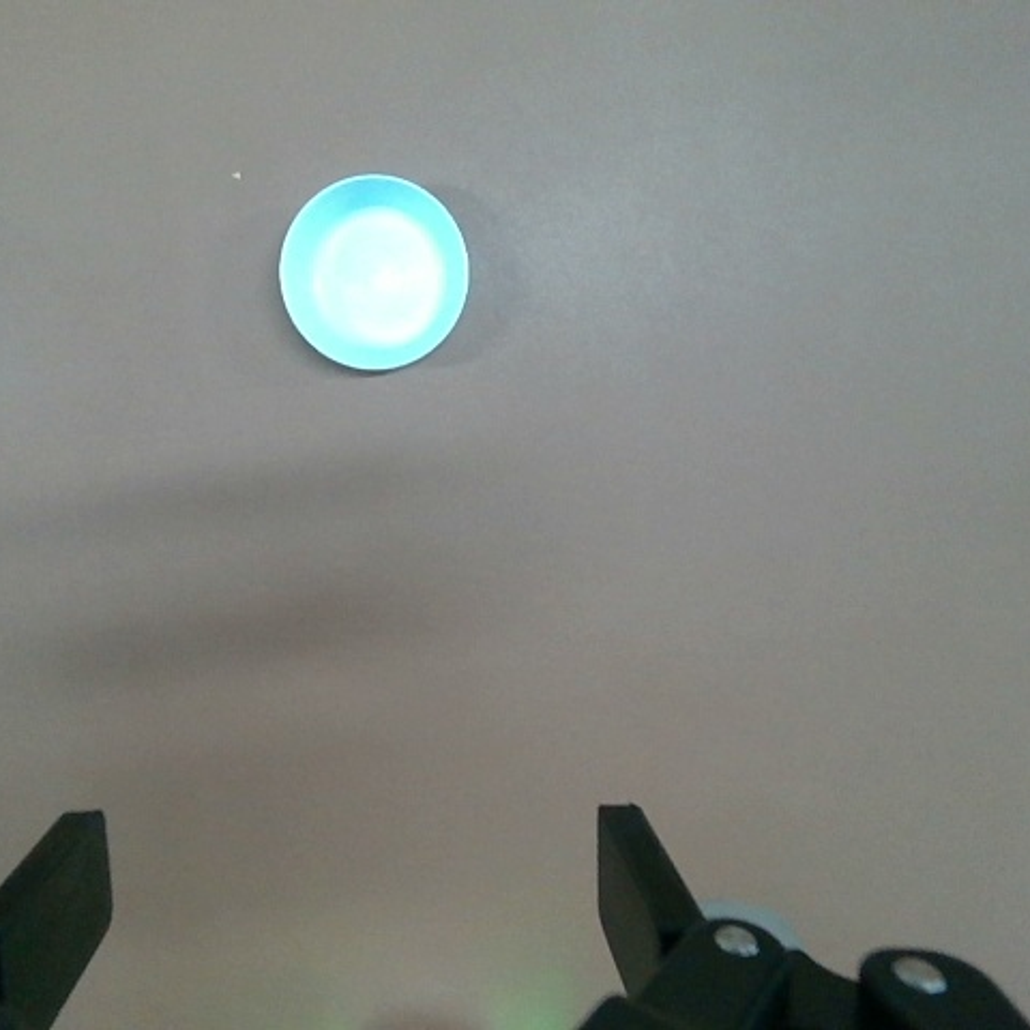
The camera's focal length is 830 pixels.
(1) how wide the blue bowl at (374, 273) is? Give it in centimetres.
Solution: around 12.5 cm
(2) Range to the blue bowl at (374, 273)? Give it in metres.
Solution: around 0.565 m
